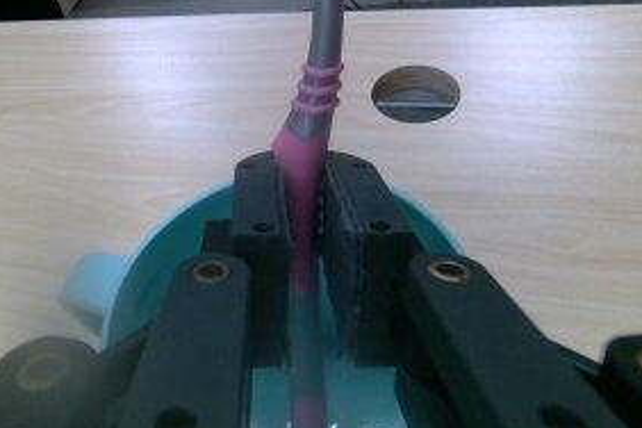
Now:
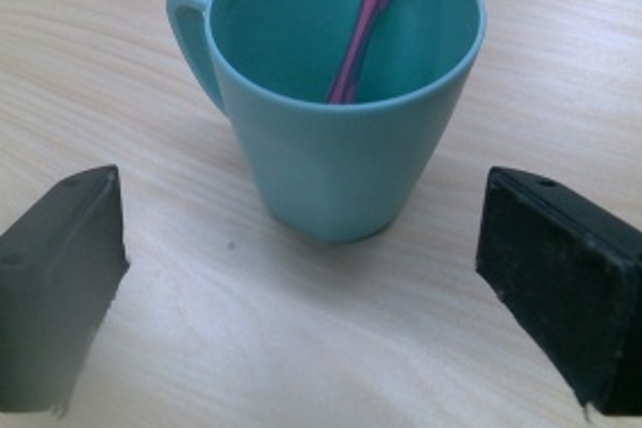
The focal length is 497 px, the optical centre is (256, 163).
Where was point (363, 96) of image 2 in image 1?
hidden
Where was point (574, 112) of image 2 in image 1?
[582, 257]
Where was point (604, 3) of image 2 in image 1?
[563, 107]
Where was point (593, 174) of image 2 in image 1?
hidden
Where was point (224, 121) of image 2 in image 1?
hidden
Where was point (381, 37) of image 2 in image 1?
hidden
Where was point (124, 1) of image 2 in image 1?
[38, 214]
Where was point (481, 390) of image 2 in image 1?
out of view
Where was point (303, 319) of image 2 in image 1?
out of view
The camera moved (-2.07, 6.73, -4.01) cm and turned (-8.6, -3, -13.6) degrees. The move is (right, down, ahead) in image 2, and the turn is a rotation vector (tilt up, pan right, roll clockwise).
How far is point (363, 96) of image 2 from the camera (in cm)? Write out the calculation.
Same point in image 1: hidden, so can't triangulate
Depth ~ 23.1 cm
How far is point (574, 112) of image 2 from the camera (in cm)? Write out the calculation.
Same point in image 1: (582, 257)
Lens distortion: small
Without the rotation = (582, 257) rotated by (8.6, 3, 13.6) degrees = (587, 261)
Parallax in y = 261 - 112 = 149 px
Pixels from centre = 261 - 163 = 98 px
Depth = (focal length * move down - pixels from centre * move ahead) / parallax = (497 * 6.73 - 98 * (-4.01)) / 149 = (3344.81 - (-392.98)) / 149 = 3737.79 / 149 = 25.1 cm
